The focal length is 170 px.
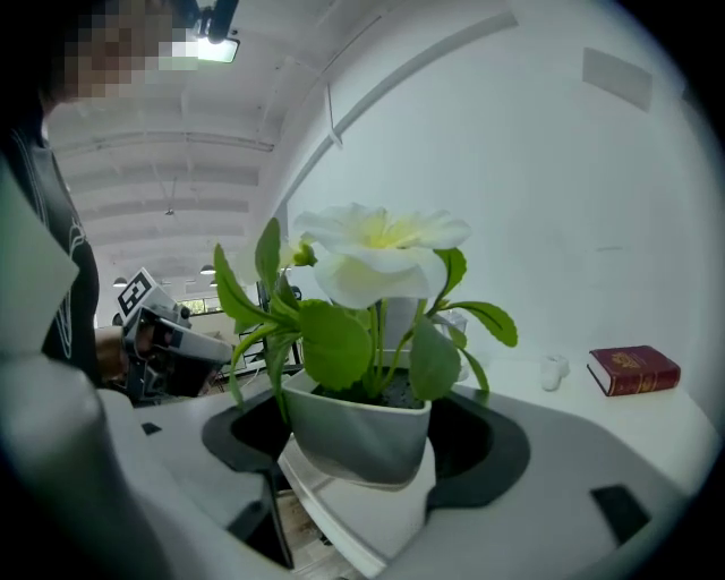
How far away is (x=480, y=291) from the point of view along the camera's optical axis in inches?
18.55

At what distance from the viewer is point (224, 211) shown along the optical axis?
3.042 meters

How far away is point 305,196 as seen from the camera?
51.68 inches

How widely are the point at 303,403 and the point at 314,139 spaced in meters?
1.704

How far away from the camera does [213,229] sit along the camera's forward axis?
133.72 inches

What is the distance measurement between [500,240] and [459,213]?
161mm

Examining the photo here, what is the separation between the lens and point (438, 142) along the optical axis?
49.2 cm

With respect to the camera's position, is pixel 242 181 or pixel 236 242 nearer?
pixel 242 181

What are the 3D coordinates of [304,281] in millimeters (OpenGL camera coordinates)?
(-522, 95, -1477)

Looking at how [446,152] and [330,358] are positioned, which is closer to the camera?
[330,358]

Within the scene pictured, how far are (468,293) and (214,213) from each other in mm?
4814

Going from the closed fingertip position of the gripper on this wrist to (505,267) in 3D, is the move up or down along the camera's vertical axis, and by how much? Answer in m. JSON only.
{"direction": "up", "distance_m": 0.124}

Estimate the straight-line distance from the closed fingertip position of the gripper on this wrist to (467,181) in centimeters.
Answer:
65.0

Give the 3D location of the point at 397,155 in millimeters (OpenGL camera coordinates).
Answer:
(154, 610, -636)

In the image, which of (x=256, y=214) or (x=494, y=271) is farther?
(x=256, y=214)

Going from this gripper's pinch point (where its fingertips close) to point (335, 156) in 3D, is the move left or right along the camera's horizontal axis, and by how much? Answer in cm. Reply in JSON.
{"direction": "left", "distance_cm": 17.2}

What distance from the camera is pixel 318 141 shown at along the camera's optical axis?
3.300 ft

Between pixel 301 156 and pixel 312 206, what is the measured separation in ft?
1.913

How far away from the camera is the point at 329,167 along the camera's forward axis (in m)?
1.026

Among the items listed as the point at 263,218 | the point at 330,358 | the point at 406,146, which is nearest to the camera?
the point at 330,358

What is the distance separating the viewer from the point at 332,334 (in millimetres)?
71

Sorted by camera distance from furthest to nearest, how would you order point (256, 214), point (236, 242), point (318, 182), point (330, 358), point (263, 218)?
point (236, 242) → point (256, 214) → point (263, 218) → point (318, 182) → point (330, 358)

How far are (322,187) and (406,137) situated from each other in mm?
710

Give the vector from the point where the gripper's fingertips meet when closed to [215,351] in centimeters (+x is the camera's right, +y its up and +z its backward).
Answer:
(-16.0, -1.5, -4.6)

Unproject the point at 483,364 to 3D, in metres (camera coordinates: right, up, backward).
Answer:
(0.360, -0.216, -0.425)

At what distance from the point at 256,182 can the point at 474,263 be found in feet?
12.562

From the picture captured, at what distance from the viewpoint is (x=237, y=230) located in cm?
384.0
